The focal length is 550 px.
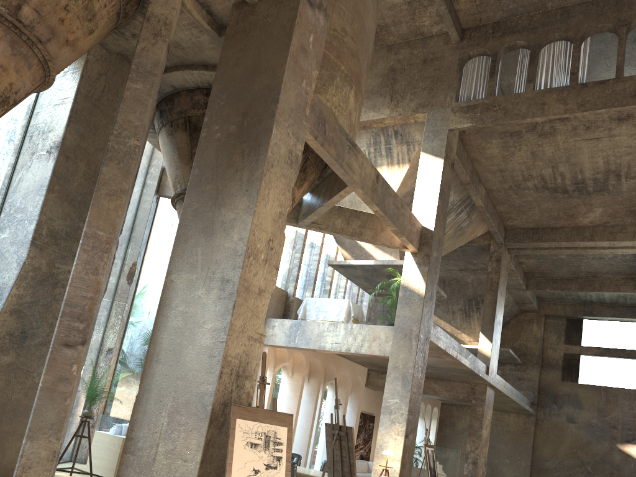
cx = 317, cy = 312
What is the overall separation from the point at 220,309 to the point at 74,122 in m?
4.24

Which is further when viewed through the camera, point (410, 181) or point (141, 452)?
point (410, 181)

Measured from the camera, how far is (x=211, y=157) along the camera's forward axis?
20.8 feet

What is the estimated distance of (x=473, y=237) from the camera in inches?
745

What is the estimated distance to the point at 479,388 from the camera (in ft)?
59.4

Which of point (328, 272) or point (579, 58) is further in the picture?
point (328, 272)

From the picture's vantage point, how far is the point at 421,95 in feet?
44.3

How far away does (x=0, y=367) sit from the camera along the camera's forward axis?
739 centimetres

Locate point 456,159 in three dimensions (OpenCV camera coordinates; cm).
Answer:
(361, -398, 1418)

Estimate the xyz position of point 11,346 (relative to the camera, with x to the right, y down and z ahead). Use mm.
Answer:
(-4206, 466, 7489)

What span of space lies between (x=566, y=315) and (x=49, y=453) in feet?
82.9

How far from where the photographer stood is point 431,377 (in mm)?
18858

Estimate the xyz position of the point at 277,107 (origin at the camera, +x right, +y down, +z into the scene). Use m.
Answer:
(-0.44, -2.26, 6.04)

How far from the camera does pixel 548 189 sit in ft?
52.3

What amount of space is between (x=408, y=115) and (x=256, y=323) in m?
9.66

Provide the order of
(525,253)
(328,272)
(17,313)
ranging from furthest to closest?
(525,253)
(328,272)
(17,313)

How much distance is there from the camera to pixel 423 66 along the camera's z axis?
13710mm

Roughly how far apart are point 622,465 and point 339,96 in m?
21.9

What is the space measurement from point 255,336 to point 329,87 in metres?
5.04

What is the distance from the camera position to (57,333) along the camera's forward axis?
5651mm

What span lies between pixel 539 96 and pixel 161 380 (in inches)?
414

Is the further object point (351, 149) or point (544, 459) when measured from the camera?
point (544, 459)

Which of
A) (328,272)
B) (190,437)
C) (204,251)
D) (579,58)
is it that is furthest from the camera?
(328,272)
